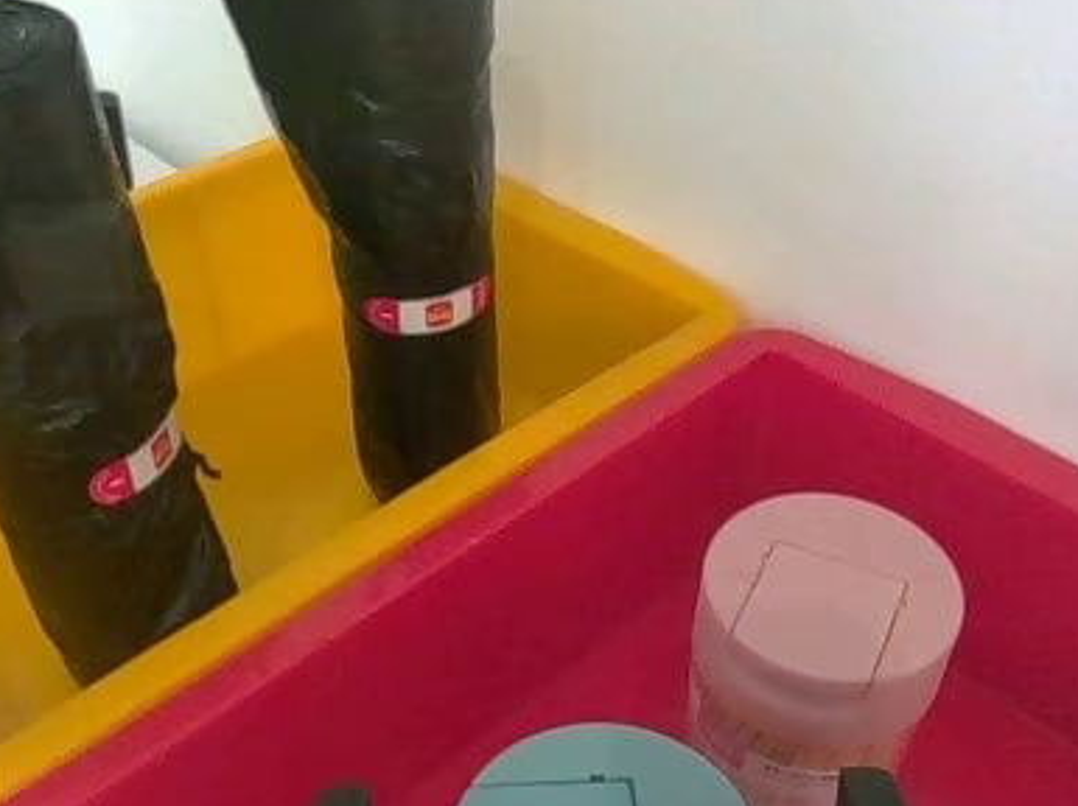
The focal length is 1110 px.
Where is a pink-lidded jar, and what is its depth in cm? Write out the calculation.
Pixel: (827, 619)
Edges: (695, 648), (914, 725)
Apparent span = √((914 - 695)² + (725 - 648)²) = 232 px
Real span ≈ 4.4 cm
Distance from the camera = focal length × real span / apparent span = 1110 × 4.4 / 232 = 21.1 cm
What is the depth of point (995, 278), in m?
0.251
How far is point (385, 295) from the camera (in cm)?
27.9
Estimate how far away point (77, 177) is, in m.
0.191
